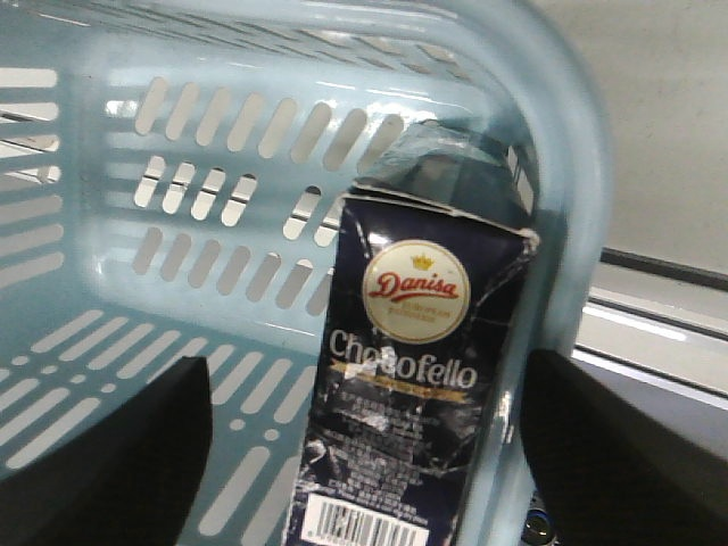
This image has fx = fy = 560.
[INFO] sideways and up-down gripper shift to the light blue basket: 10.3 cm to the left, 3.2 cm up
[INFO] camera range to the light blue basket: 30.0 cm
